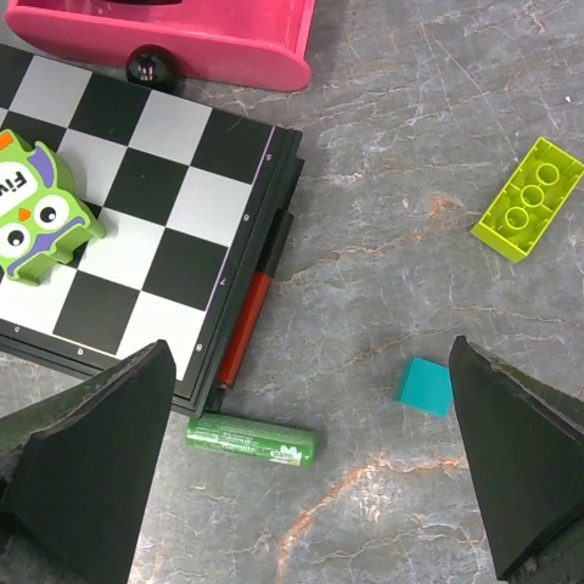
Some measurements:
What lateral direction in this image must the green owl block at (20, 206) travel to become aligned with the gripper?
Answer: right
As pictured, is the teal block at (424, 394) to the left or the right of the gripper fingers?
Answer: right
Which way does the green owl block at (20, 206) have to go in the picture to reach the small green tube? Up or down?
Answer: down
quick one: does the green owl block at (20, 206) move right or left to get to the small green tube?
Answer: right
Which way, up or down in the image, would the green owl block at (20, 206) have to slide to end up at the teal block at (424, 394)?
Answer: down
